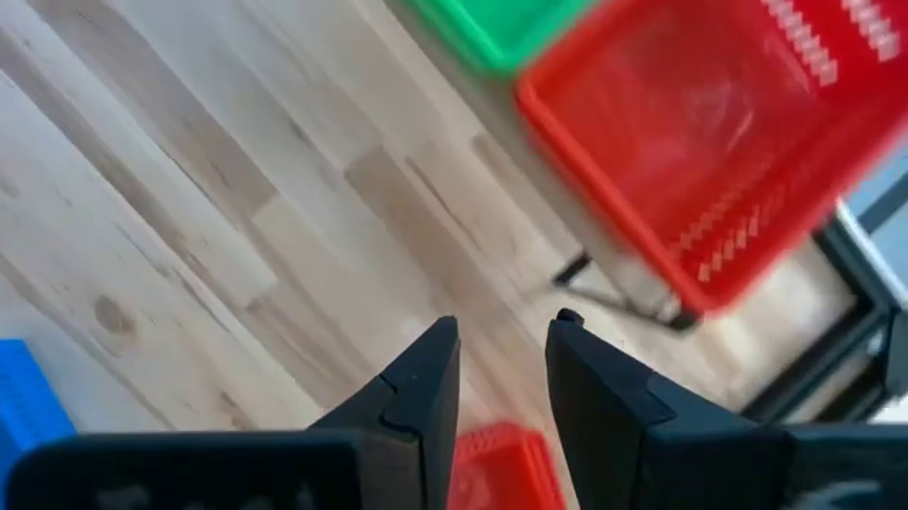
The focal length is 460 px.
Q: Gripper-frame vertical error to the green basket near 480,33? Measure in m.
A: Move the gripper 0.072m up.
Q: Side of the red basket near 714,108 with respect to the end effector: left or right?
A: Right, as far as I can tell.
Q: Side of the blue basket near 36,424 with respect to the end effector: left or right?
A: Left, as far as I can tell.
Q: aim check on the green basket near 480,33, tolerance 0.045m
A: No.
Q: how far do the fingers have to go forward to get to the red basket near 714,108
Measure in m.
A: 0.134m from the fingertips.
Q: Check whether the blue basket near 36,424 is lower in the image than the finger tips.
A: Yes.
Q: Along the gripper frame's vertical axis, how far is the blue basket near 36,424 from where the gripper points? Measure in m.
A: Go 0.156m down.
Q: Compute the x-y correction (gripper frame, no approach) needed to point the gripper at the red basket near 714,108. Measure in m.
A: You'd move 0.111m right and 0.046m up.
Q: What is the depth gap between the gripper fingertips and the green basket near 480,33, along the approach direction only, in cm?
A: About 7.6cm along the axis.
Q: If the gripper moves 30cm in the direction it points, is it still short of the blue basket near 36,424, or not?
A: No.
